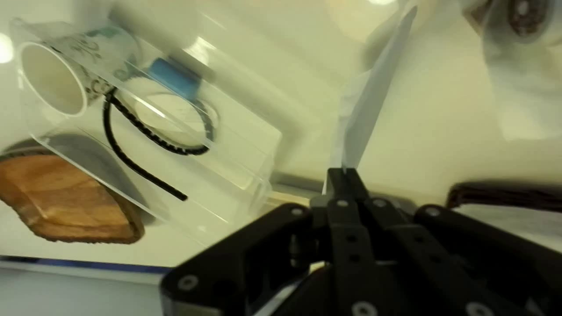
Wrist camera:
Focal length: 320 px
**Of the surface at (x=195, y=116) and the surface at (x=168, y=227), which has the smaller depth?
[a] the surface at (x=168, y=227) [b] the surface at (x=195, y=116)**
b

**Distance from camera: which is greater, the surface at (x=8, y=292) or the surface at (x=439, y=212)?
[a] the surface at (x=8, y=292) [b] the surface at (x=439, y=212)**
a

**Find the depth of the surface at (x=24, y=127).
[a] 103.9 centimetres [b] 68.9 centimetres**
b

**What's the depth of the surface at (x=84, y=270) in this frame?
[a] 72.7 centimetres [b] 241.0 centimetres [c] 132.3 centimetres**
c

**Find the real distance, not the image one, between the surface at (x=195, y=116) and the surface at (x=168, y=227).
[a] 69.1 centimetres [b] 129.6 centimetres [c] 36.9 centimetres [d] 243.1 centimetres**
c

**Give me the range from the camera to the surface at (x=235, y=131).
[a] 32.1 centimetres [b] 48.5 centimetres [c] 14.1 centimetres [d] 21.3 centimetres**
b

